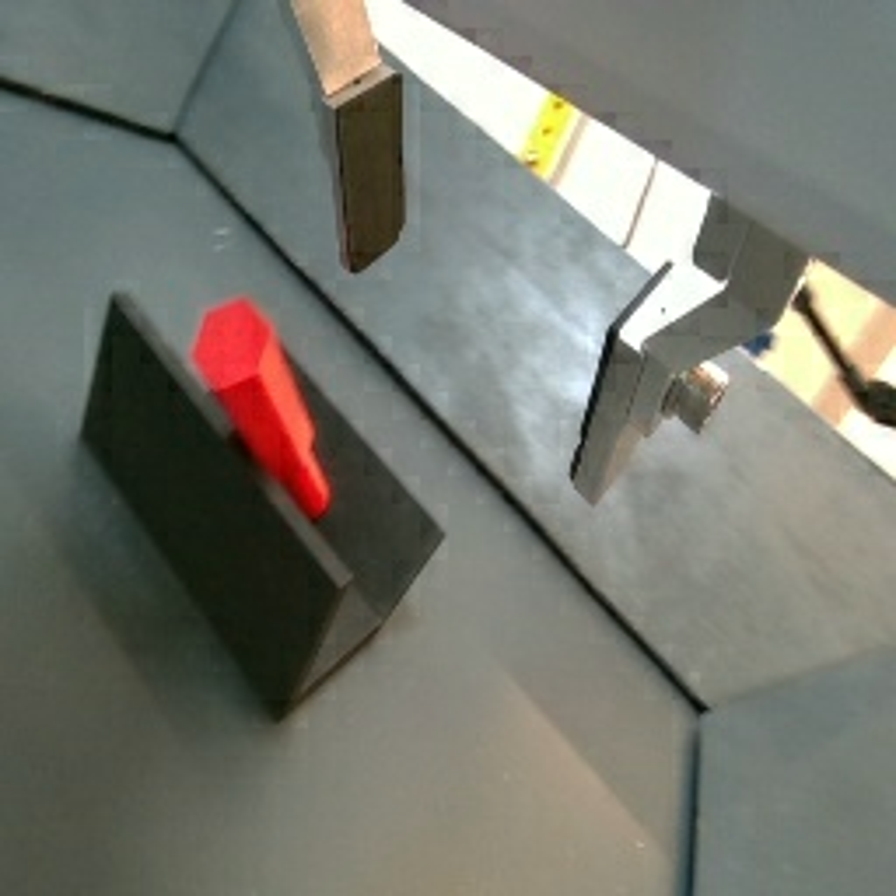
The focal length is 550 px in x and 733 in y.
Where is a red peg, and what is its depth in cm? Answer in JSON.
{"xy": [239, 351], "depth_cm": 15.2}
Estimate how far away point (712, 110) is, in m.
0.063
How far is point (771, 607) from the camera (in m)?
0.360
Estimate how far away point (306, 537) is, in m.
0.167
